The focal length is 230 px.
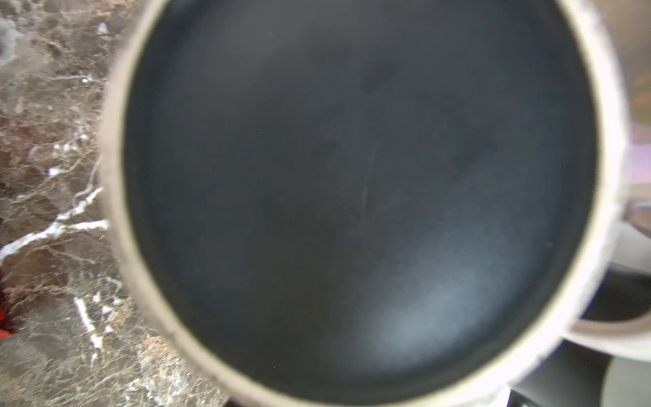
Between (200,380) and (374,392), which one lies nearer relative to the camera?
(374,392)

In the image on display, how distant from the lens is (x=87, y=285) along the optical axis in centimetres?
16.7

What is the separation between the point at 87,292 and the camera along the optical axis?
16.7 cm

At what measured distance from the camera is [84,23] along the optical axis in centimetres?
17.0

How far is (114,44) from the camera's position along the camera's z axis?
0.169 m

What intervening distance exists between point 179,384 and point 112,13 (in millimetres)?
259

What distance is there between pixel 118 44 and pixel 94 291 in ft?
0.563

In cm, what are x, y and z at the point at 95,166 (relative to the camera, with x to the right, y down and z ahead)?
(-16.8, -2.7, 16.8)

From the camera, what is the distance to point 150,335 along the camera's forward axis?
16.4 cm

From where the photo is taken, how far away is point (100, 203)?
167 mm

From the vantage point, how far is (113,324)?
166 millimetres

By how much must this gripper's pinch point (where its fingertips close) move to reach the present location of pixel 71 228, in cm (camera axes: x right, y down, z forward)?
(-18.6, -3.4, 7.4)

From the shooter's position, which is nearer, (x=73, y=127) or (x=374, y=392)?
(x=374, y=392)

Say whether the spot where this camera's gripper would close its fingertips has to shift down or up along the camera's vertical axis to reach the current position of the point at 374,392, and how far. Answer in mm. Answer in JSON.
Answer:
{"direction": "up", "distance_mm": 17}

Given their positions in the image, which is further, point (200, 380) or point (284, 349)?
point (200, 380)

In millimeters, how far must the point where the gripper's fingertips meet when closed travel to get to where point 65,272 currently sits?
204

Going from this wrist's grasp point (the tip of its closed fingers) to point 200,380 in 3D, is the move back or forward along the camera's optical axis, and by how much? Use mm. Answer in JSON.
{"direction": "forward", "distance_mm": 67}

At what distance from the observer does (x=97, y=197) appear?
6.60 inches

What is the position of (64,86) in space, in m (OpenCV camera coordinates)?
(-0.194, -0.083, 0.170)

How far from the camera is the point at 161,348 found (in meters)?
0.163

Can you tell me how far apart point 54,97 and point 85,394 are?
20.8 cm

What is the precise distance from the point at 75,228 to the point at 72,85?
0.328 ft

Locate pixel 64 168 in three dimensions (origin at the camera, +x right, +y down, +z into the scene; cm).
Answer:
(-19.3, -2.5, 16.9)

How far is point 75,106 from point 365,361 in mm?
250

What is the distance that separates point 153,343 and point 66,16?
0.777 ft
